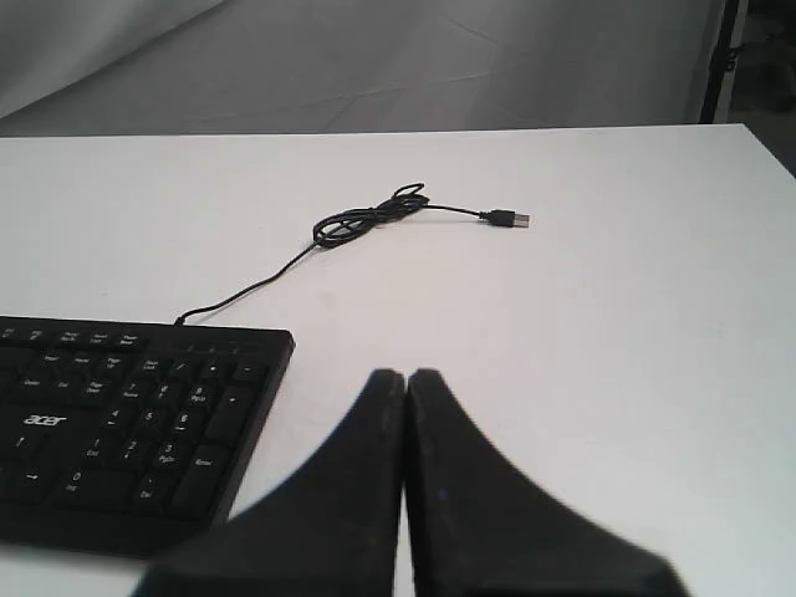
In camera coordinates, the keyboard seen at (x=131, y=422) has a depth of 12.6in.
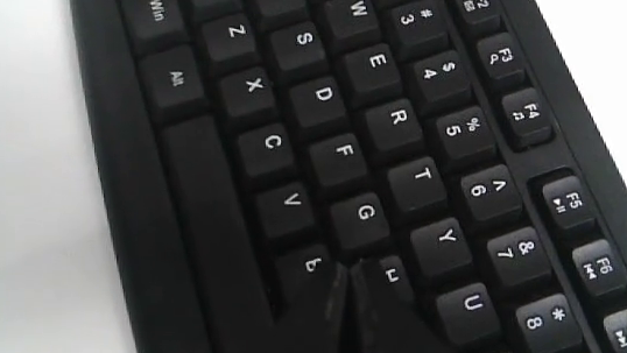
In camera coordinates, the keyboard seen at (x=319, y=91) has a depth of 6.8in.
